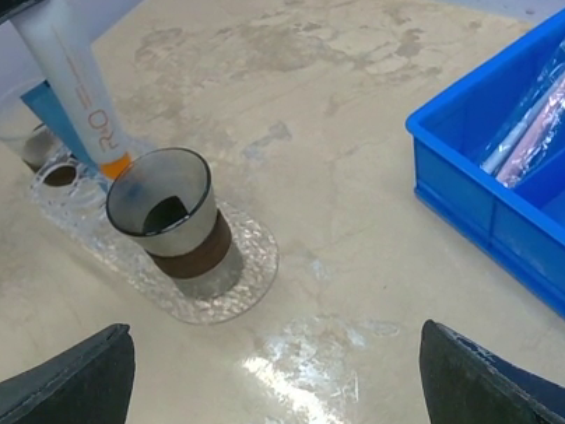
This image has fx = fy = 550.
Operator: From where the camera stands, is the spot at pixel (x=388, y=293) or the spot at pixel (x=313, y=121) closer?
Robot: spot at pixel (x=388, y=293)
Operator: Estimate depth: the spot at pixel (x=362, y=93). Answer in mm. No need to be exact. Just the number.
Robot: 584
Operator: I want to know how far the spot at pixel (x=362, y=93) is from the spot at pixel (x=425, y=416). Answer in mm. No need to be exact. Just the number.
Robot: 339
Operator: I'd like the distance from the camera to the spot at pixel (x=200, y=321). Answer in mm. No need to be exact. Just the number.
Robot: 459
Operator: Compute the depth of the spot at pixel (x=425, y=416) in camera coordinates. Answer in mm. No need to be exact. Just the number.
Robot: 372
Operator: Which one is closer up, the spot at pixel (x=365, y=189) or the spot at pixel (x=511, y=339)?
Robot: spot at pixel (x=511, y=339)
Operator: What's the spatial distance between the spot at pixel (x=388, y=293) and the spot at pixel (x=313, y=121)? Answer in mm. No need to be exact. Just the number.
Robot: 216
